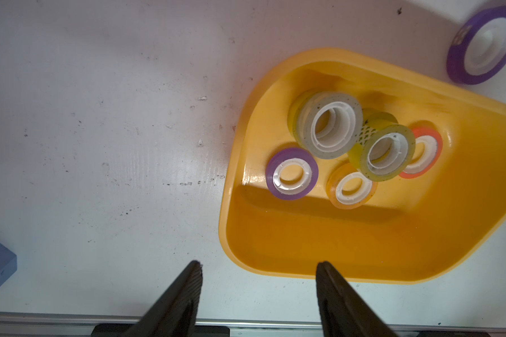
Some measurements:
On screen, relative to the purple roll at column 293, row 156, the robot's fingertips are lower.
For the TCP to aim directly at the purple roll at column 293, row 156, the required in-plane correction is 3.5 cm to the right and 1.5 cm up.
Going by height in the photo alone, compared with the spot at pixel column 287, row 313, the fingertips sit higher.
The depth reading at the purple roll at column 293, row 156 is 18.0 cm.
